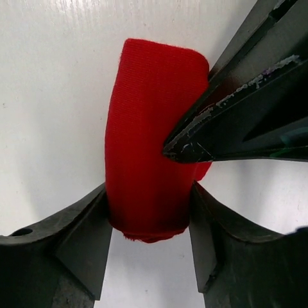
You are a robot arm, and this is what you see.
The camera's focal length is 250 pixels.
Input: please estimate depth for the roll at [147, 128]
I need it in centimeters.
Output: 11.4 centimeters
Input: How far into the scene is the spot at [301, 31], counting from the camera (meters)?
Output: 0.061 meters
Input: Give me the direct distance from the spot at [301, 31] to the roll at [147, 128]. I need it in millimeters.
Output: 69 millimeters
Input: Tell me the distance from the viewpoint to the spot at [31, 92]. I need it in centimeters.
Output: 13.0 centimeters
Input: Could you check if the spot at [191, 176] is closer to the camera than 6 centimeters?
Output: no
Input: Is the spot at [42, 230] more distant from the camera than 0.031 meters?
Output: yes
